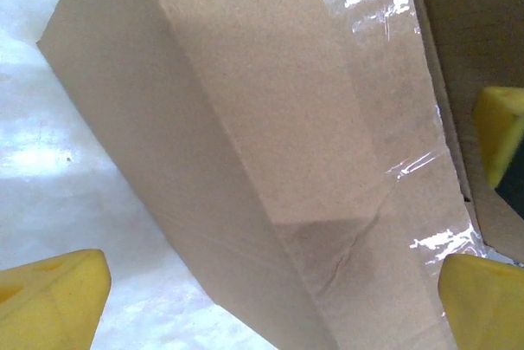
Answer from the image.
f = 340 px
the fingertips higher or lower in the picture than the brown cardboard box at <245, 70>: lower
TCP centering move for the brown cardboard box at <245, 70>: left by 0.3 inches, up by 2.0 inches
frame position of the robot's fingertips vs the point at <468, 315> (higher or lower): higher
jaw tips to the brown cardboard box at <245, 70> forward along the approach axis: 0.6 inches
